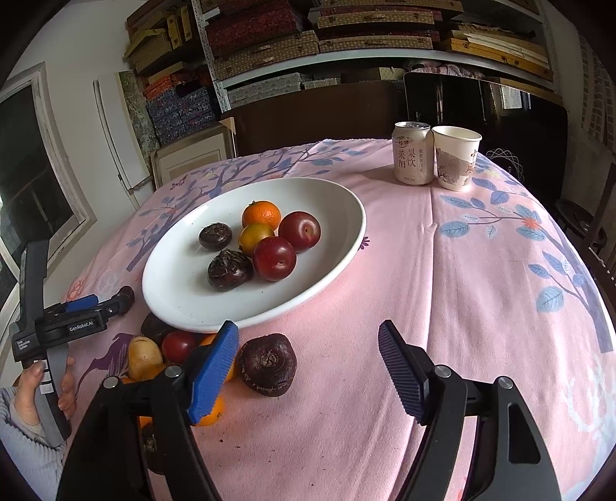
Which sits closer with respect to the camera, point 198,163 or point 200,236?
point 200,236

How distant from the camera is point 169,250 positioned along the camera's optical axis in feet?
0.889

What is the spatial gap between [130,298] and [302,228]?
0.234 m

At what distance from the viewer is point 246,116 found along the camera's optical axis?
40.34 inches

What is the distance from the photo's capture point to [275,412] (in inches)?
5.36

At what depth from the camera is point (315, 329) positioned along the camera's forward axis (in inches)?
7.15

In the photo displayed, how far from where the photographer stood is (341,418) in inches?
4.96

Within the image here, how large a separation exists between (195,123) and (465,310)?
61.32 inches

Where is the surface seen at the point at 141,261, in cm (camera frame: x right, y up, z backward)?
(-27.4, 0.2, -31.7)

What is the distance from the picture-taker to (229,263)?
0.210 m

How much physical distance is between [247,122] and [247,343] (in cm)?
121.6

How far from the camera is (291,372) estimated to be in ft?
0.475

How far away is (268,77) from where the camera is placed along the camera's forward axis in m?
0.931

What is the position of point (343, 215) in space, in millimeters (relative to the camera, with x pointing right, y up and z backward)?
(37, 52, -255)

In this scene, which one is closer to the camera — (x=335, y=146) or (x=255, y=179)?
(x=255, y=179)

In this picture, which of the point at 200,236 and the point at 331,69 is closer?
the point at 200,236

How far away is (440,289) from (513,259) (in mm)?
94

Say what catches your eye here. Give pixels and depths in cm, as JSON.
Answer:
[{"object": "white plate", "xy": [331, 200], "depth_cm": 28.4}, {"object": "paper cup", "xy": [456, 157], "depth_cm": 24.9}, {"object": "drink can", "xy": [412, 153], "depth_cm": 28.6}, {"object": "yellow fruit", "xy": [255, 237], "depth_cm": 22.5}]
